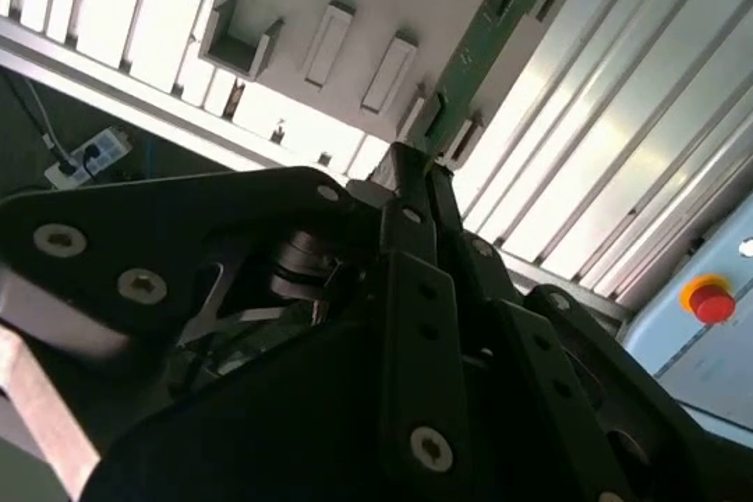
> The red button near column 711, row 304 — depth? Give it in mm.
410 millimeters
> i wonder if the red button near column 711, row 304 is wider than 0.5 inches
yes
